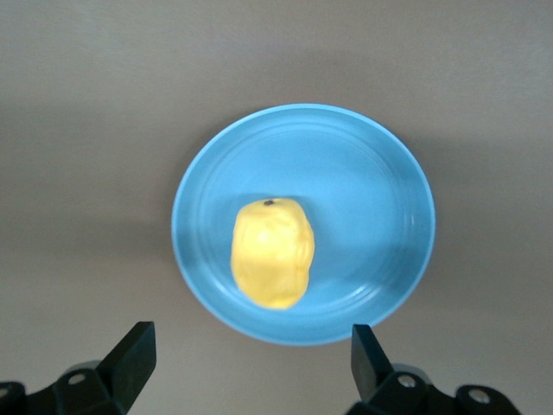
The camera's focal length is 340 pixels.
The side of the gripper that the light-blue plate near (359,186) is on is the right.
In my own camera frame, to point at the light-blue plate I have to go up.
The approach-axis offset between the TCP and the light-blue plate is 0.100 metres.
